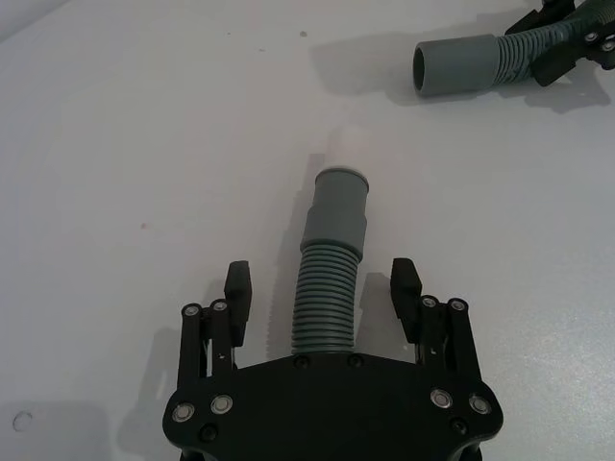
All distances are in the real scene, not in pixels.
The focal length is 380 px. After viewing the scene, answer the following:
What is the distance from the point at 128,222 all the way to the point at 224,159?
0.180 ft

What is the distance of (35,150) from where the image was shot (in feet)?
0.664

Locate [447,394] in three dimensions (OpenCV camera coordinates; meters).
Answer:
(0.035, 0.042, 0.094)

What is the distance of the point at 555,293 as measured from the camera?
0.500 feet

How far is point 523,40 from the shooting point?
0.172 metres

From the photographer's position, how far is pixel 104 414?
14.1 cm

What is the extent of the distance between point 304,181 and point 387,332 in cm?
7.8

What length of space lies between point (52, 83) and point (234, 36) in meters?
0.113

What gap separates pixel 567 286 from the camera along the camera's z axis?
15.3 cm

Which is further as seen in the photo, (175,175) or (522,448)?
(175,175)

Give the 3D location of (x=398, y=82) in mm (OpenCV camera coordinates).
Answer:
(48, -76, 202)

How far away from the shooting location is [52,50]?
9.45 inches

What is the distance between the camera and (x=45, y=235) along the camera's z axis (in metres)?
0.179

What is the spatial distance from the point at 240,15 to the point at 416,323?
0.213 m

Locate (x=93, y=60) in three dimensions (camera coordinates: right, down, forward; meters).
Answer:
(-0.134, -0.102, 0.232)

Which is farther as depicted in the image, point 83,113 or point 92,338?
point 83,113

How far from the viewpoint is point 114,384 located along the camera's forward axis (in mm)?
146

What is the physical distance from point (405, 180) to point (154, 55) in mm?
171

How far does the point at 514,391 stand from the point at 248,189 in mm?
137

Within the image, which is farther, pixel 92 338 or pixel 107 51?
pixel 107 51

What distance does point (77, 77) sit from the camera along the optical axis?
0.743ft
